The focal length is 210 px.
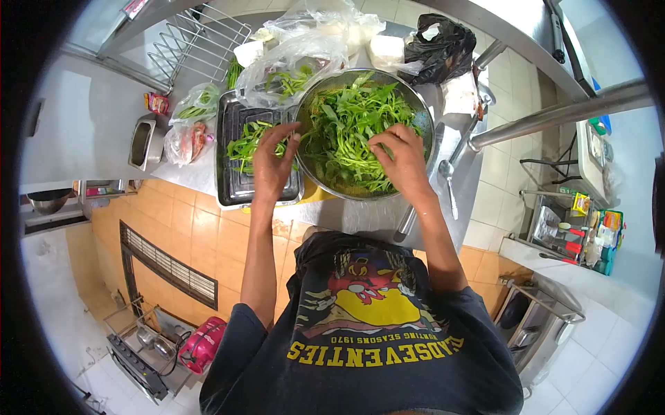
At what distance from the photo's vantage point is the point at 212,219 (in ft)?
4.658

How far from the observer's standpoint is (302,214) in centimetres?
157.6

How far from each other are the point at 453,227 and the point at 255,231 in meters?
0.505

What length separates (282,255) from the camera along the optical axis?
1455mm

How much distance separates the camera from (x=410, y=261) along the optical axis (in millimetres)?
462

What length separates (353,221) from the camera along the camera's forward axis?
55.0 cm

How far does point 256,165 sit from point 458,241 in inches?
21.96

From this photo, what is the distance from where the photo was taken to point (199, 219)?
1.433 metres

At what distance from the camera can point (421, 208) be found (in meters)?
0.331

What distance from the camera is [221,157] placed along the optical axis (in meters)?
0.506

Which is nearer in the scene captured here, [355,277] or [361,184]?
[355,277]

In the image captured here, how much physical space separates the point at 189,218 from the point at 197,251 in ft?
0.970

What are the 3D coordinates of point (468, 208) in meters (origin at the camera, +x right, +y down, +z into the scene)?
(0.347, 0.004, 0.529)

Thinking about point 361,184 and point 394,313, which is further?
point 361,184

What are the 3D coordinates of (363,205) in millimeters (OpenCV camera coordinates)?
(47, -3, 548)

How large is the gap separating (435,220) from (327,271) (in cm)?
22.6

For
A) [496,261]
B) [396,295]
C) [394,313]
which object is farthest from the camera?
[496,261]

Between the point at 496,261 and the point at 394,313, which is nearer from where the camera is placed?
the point at 394,313

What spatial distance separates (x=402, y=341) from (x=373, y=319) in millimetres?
56

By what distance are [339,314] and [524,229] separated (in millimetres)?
1864

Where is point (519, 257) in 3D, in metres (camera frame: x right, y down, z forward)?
(1.284, 0.372, 1.139)

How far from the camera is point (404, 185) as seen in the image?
1.087 feet

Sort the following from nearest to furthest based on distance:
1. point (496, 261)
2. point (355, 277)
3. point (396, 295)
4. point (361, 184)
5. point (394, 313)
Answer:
point (394, 313), point (396, 295), point (355, 277), point (361, 184), point (496, 261)
